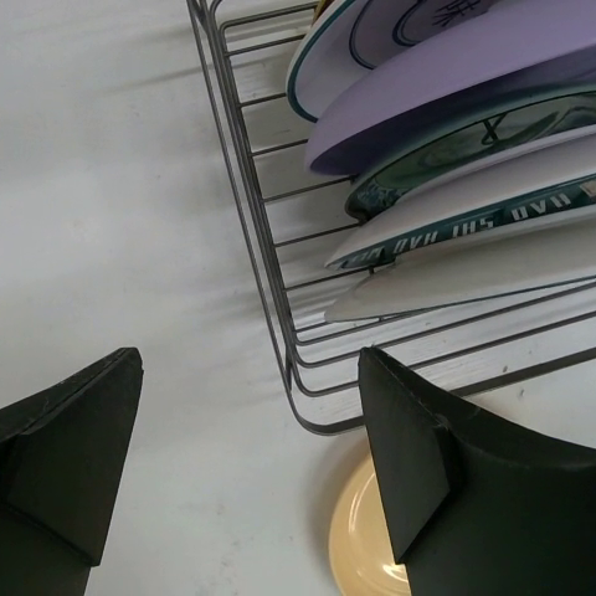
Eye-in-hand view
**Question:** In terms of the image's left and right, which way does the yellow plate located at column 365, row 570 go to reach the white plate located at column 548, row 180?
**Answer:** right

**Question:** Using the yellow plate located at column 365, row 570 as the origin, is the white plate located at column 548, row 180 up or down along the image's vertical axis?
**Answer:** up

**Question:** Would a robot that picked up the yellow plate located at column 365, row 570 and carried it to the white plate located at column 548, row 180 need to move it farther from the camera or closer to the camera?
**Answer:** closer

